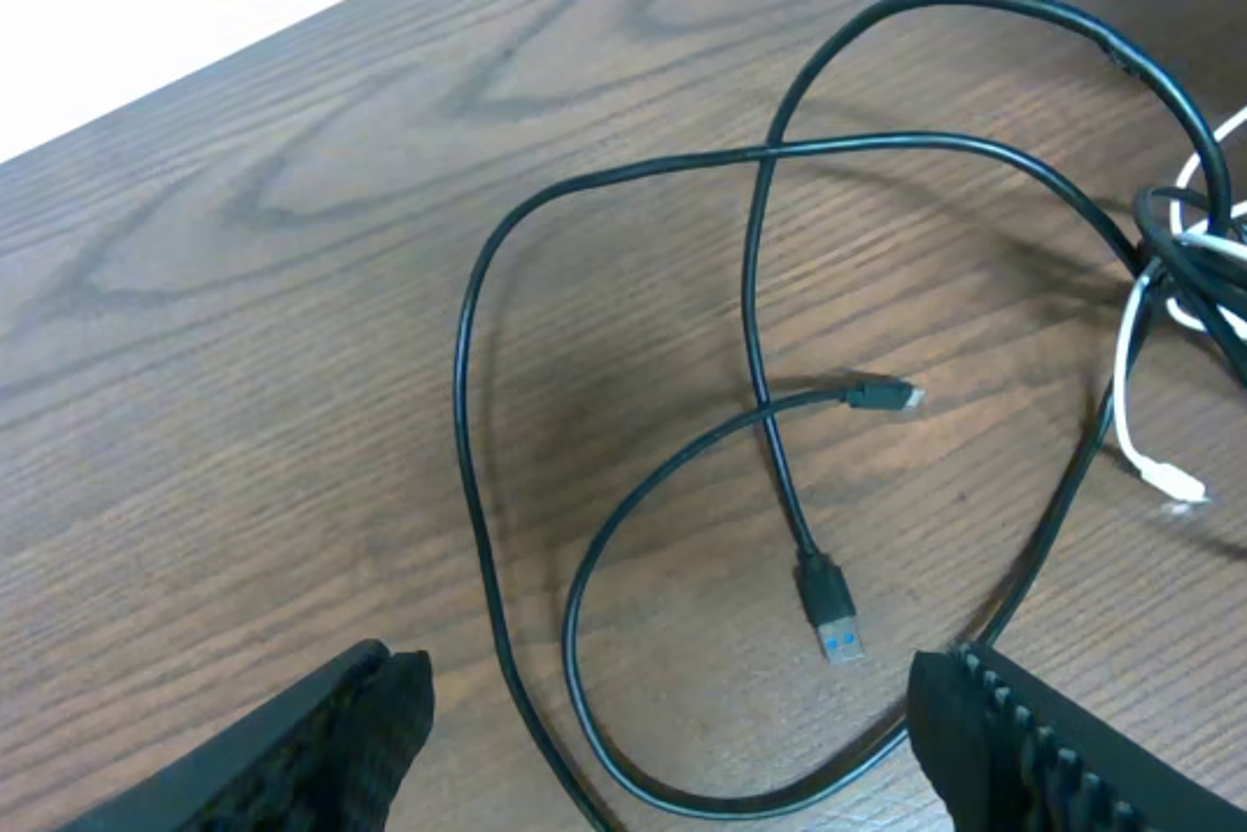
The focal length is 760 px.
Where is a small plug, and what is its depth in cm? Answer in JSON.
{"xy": [819, 574], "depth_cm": 25.4}
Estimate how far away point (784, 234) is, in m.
0.31
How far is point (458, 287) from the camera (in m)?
0.32
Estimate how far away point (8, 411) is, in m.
0.32
